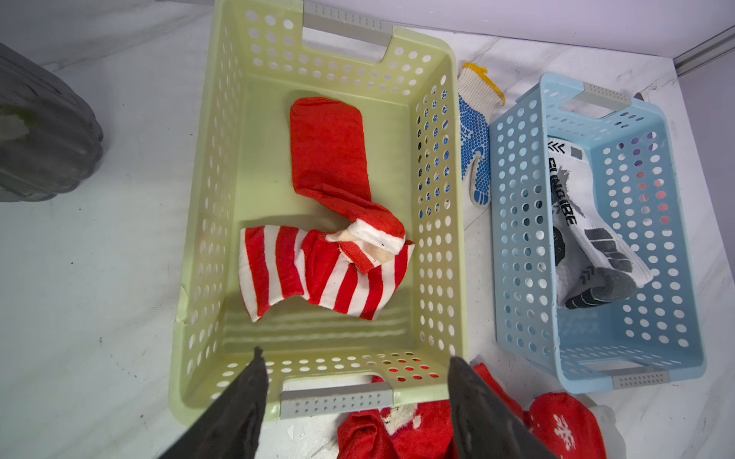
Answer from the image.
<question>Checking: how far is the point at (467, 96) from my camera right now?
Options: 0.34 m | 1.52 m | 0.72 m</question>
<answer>0.34 m</answer>
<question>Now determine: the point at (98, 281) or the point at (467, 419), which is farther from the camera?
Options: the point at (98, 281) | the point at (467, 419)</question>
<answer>the point at (98, 281)</answer>
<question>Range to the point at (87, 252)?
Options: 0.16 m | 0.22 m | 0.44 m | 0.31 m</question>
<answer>0.22 m</answer>
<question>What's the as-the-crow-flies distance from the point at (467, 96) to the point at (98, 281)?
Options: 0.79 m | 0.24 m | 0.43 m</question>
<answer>0.43 m</answer>
